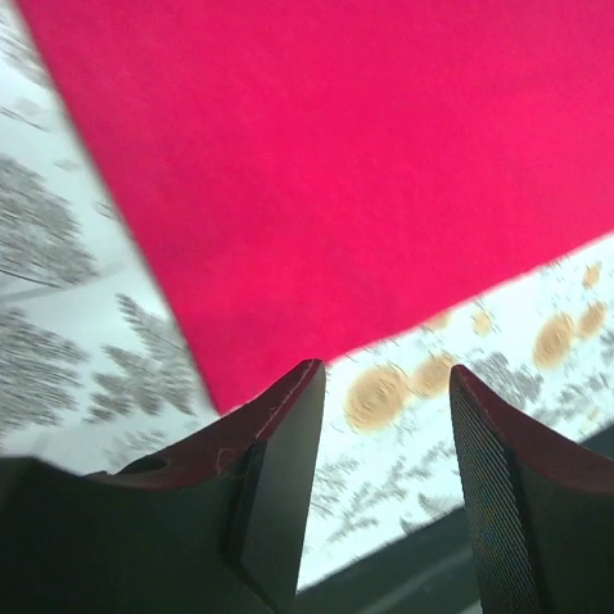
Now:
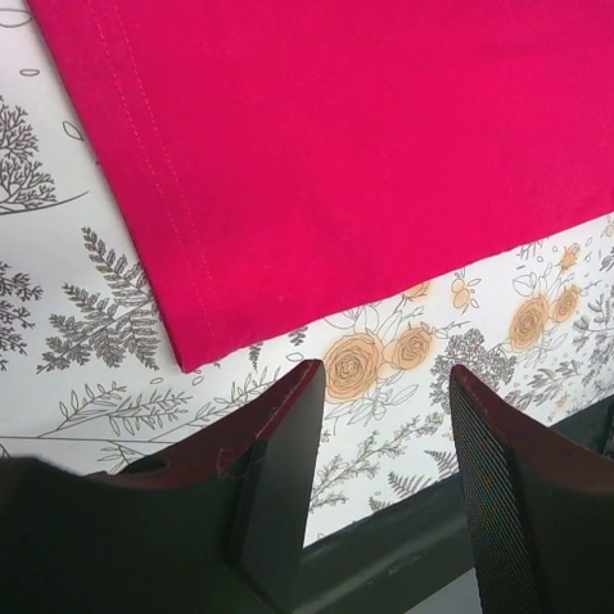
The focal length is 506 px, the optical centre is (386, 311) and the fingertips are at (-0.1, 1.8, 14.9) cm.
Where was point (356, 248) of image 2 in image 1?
[374, 288]
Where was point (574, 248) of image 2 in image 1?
[597, 266]
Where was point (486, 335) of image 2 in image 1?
[509, 358]
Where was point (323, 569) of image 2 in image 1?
[358, 589]
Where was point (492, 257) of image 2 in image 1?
[511, 281]
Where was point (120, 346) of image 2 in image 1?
[156, 396]
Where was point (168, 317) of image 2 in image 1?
[200, 367]
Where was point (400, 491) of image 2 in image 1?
[429, 510]
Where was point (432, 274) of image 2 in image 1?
[450, 302]
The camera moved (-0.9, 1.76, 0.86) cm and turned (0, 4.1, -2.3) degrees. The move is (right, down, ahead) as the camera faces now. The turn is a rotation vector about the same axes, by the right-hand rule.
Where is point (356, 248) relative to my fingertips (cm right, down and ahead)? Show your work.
Same point in image 1: (374, 288)
Lens distortion: small
Corrected for the turn = (374, 288) rotated by (0, -4.1, 2.3) degrees = (339, 287)
Disparity in y = 287 - 248 = 39 px
Pixels from centre = 287 - 311 = -24 px
Depth = (focal length * move down - pixels from centre * move ahead) / disparity = (506 * 1.76 - (-24) * 0.86) / 39 = (890.56 - (-20.64)) / 39 = 911.2 / 39 = 23.4 cm
Right of the camera = (x - centre x) * depth / focal length = (356 - 386) * 23.4 / 506 = -1.4 cm
Down from the camera = (y - centre y) * depth / focal length = (248 - 311) * 23.4 / 506 = -2.9 cm
Offset = (right, down, depth) - fingertips = (-1.4, -2.9, 23.4) - (-0.1, 1.8, 14.9) = (-1.3, -4.7, 8.5) cm
Between the fingers? no
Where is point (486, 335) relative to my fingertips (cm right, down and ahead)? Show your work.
Same point in image 1: (509, 358)
Lens distortion: small
Corrected for the turn = (509, 358) rotated by (0, -4.1, 2.3) degrees = (469, 361)
Disparity in y = 361 - 335 = 26 px
Pixels from centre = 361 - 311 = 50 px
Depth = (focal length * move down - pixels from centre * move ahead) / disparity = (506 * 1.76 - 50 * 0.86) / 26 = (890.56 - 43) / 26 = 847.56 / 26 = 32.6 cm
Right of the camera = (x - centre x) * depth / focal length = (486 - 386) * 32.6 / 506 = 6.4 cm
Down from the camera = (y - centre y) * depth / focal length = (335 - 311) * 32.6 / 506 = 1.5 cm
Offset = (right, down, depth) - fingertips = (6.4, 1.5, 32.6) - (-0.1, 1.8, 14.9) = (6.5, -0.3, 17.7) cm
Between the fingers? no
